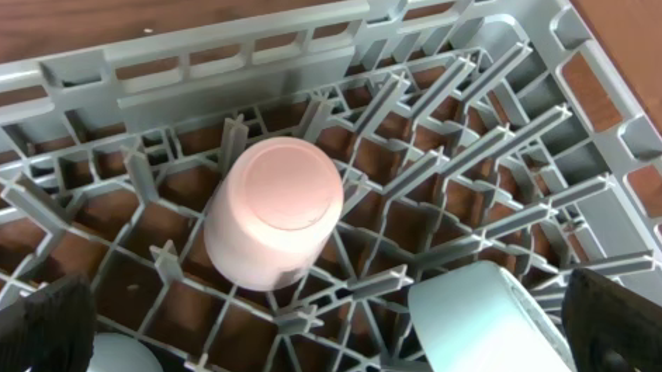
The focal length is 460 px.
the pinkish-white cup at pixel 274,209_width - 5.6 cm.
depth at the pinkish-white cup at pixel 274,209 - 21.4 cm.
